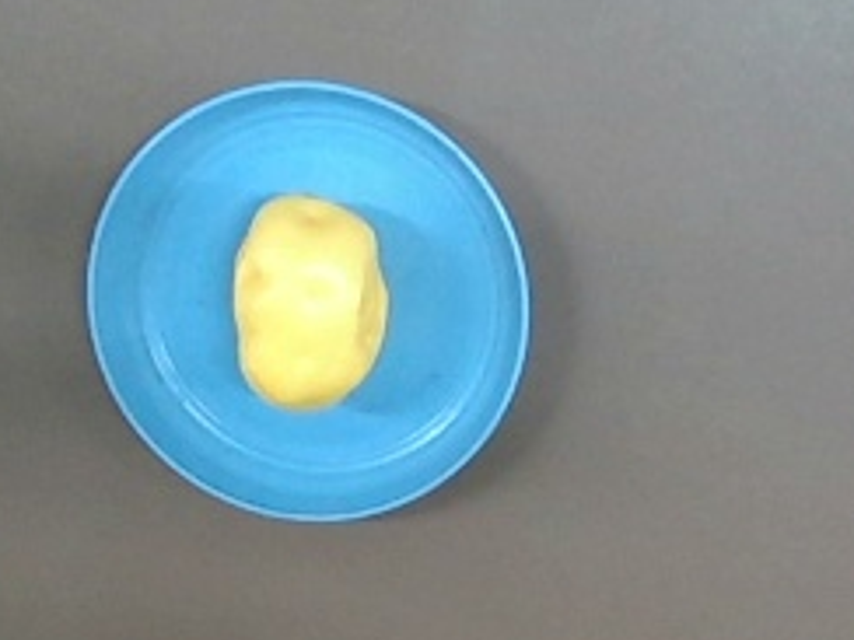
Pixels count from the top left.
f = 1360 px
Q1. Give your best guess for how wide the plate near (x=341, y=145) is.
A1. Around 0.197 m.

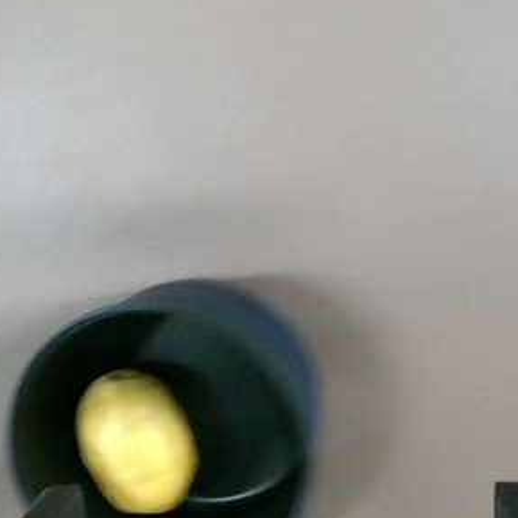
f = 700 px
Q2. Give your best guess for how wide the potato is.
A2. Around 0.064 m.

